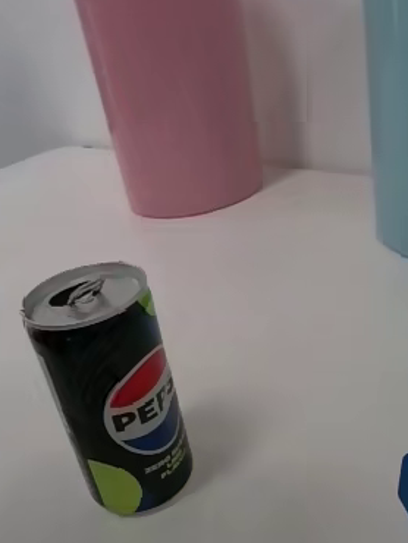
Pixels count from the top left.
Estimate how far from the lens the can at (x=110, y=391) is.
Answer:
approx. 219 millimeters
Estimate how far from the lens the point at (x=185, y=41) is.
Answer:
approx. 516 millimeters
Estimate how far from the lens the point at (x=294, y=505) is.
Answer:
approx. 242 millimeters
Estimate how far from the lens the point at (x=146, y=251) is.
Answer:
approx. 525 millimeters
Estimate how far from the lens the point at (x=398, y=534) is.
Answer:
approx. 220 millimeters
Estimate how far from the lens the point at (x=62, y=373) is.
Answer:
approx. 216 millimeters
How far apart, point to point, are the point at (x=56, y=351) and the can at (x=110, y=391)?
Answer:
approx. 26 millimeters
